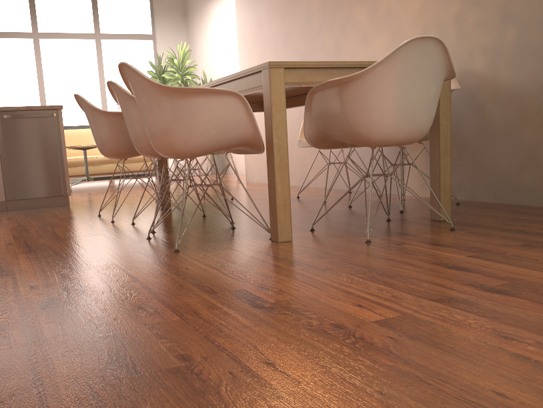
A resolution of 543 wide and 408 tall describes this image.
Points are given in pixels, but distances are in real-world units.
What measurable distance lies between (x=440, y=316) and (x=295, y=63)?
5.04ft

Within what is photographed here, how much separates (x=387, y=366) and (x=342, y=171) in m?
4.23

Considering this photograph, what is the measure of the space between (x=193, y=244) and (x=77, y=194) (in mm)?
4355

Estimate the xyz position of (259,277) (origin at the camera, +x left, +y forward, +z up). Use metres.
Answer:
(0.04, 2.04, -0.26)

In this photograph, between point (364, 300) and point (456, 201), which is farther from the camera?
point (456, 201)

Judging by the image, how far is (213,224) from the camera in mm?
3479

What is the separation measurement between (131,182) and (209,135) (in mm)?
6218

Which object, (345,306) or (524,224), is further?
(524,224)

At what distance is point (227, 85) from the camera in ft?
10.3

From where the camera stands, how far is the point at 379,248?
8.05ft

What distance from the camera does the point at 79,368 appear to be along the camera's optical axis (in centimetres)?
124

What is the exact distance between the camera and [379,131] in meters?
2.65

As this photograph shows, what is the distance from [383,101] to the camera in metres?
2.60

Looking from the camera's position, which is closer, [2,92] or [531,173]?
[531,173]

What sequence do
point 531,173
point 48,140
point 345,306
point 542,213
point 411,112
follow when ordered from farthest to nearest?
point 48,140
point 531,173
point 542,213
point 411,112
point 345,306

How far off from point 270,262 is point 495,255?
2.74 ft

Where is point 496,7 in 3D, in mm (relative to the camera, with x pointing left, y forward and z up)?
(-1349, 3683, 1172)

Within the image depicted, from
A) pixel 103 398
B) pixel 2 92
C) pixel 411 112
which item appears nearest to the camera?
pixel 103 398

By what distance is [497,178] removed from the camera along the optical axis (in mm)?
3773

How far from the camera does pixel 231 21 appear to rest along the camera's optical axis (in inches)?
356

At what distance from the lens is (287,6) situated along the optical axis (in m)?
6.00

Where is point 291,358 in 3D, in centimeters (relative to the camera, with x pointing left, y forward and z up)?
(-4, 125, -33)

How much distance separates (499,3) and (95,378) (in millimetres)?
3393
